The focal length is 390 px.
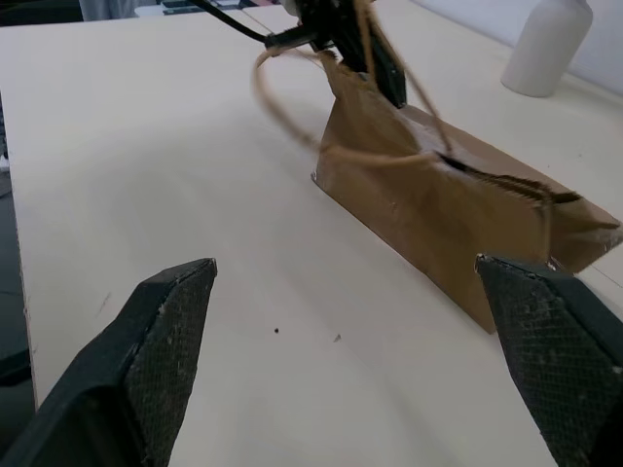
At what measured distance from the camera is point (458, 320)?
0.263m

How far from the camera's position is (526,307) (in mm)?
80

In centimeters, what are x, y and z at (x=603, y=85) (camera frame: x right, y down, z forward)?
(47.4, -23.7, 60.5)

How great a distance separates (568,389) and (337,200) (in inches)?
10.99

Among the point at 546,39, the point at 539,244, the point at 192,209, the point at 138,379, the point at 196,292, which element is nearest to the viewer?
the point at 138,379

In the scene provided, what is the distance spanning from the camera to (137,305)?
71 mm

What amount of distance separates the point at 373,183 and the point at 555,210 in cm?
12.9

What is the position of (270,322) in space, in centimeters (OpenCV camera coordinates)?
(-2.3, 5.7, 24.3)

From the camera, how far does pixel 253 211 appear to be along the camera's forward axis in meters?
0.319

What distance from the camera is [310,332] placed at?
0.242m

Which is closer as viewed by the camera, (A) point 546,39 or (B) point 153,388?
(B) point 153,388

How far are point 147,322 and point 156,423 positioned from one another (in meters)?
0.018

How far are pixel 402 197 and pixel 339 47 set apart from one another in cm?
12.6

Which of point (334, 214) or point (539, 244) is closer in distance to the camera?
point (539, 244)

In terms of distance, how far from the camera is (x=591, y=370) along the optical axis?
62 millimetres

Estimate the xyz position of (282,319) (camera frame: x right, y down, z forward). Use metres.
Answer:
(-0.015, 0.055, 0.246)

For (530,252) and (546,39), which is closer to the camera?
(530,252)

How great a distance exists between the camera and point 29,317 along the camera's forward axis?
235mm

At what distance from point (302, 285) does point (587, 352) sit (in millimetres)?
213

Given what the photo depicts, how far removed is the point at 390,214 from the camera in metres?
0.293

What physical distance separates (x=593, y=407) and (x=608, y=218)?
177 mm

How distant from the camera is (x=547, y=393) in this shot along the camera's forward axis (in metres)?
0.072

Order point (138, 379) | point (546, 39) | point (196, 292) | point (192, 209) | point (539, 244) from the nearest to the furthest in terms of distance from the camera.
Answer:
point (138, 379)
point (196, 292)
point (539, 244)
point (192, 209)
point (546, 39)
